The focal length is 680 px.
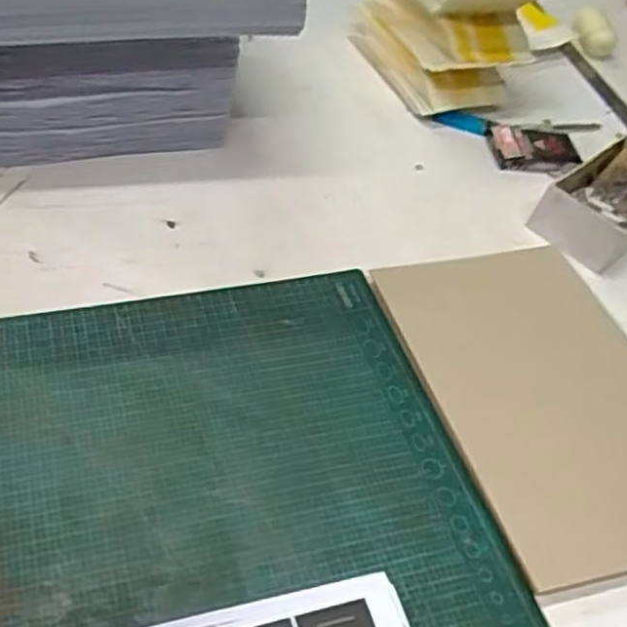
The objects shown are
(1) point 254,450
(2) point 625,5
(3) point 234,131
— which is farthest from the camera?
(2) point 625,5

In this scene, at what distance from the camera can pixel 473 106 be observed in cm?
90.0

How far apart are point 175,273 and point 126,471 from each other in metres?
0.208

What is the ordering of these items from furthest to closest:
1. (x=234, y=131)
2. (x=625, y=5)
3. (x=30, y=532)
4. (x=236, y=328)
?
(x=625, y=5) > (x=234, y=131) > (x=236, y=328) > (x=30, y=532)

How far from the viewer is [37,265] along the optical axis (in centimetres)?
62.2

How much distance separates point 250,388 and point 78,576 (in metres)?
0.205

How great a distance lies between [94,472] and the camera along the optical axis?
504 mm

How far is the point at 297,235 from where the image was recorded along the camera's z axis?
70.3 cm

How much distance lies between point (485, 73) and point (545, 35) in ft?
0.546

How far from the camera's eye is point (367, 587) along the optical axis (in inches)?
17.55

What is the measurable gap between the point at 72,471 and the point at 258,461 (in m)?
0.145

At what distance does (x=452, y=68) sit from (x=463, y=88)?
0.156ft

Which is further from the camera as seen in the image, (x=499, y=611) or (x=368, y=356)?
(x=368, y=356)

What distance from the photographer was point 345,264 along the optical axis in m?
0.695

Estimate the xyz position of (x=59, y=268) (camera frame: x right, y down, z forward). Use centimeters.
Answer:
(-24.2, -4.3, 62.2)

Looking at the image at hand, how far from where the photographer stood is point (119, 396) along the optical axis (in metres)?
0.552

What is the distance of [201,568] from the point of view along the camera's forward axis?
48.0cm

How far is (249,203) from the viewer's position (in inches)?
28.67

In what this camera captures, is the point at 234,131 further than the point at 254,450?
Yes

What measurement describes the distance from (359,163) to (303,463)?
1.277ft

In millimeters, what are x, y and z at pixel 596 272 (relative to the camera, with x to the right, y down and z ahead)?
(285, -43, 763)

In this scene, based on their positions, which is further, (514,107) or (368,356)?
(514,107)

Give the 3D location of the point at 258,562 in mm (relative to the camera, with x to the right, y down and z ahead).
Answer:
(-41, 176, 491)
